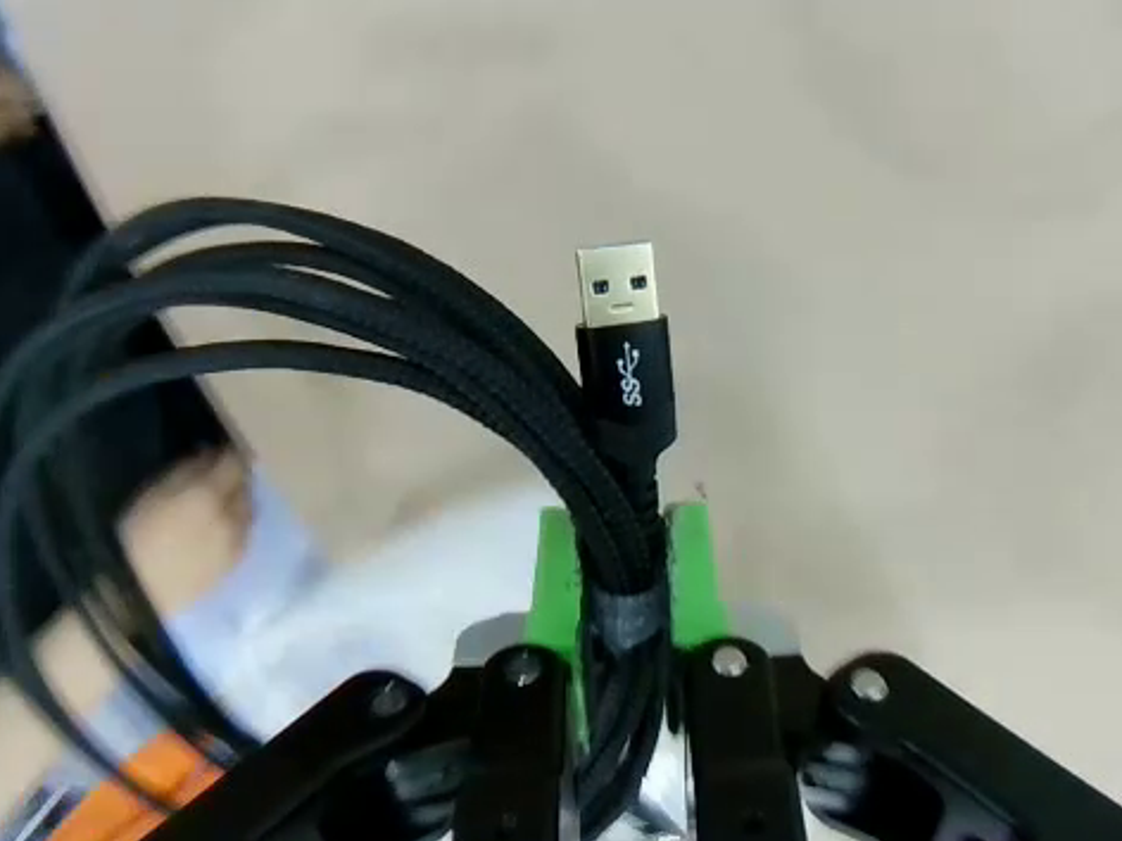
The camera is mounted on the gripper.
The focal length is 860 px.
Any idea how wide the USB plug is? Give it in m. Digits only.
0.014
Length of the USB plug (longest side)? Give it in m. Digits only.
0.044
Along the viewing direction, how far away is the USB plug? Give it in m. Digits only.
0.133
